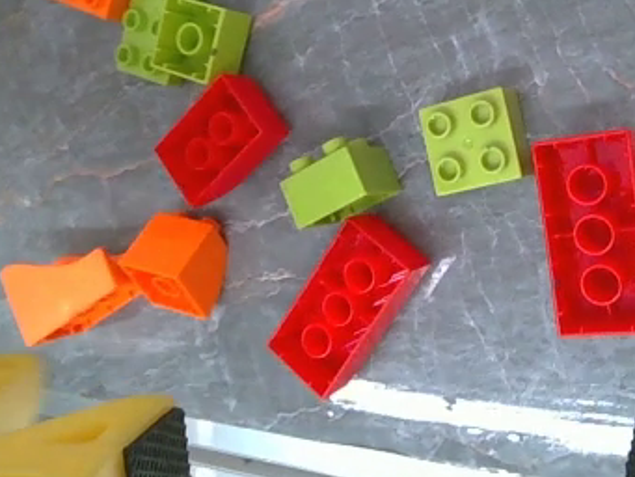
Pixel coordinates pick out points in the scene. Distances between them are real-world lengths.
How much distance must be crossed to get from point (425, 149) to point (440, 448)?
11.4cm

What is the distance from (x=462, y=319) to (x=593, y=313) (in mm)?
56

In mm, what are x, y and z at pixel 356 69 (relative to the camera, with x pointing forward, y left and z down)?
(284, -16, -67)

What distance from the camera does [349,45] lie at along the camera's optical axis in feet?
0.936

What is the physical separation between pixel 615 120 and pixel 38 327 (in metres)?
0.262

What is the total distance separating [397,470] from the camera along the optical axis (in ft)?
0.974

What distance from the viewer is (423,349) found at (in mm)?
284

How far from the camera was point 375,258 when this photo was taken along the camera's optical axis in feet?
0.882

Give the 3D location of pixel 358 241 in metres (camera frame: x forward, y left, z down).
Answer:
(0.278, -0.016, 0.001)

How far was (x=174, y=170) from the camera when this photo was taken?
30.9cm

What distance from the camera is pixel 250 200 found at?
318mm

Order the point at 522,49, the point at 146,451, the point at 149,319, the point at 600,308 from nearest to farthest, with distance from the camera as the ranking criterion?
the point at 146,451 → the point at 600,308 → the point at 522,49 → the point at 149,319

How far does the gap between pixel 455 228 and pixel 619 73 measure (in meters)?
0.081

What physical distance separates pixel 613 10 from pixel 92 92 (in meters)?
0.246

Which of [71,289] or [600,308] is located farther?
[71,289]

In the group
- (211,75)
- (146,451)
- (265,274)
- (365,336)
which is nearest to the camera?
(146,451)

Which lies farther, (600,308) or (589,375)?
(589,375)

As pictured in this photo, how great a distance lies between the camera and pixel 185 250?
0.310 meters

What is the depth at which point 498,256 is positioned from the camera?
0.263 meters

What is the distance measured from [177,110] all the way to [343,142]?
102mm

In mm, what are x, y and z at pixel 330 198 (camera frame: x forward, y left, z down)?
(261, -5, -15)

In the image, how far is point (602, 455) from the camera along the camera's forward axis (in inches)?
9.93
